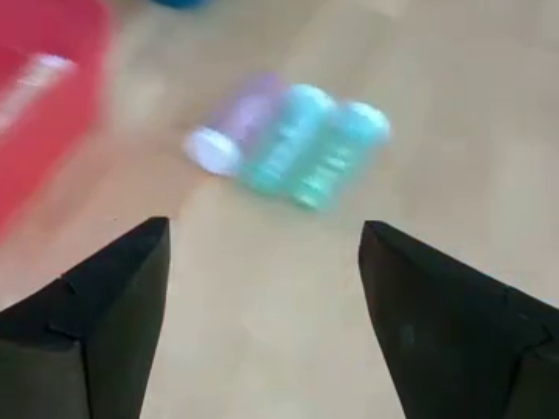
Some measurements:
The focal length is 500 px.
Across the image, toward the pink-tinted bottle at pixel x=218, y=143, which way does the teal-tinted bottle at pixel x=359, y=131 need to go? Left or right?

Left.

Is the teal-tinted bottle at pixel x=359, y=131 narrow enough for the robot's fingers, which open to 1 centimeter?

No.

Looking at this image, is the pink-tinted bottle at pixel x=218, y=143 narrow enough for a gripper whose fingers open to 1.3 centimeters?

No.

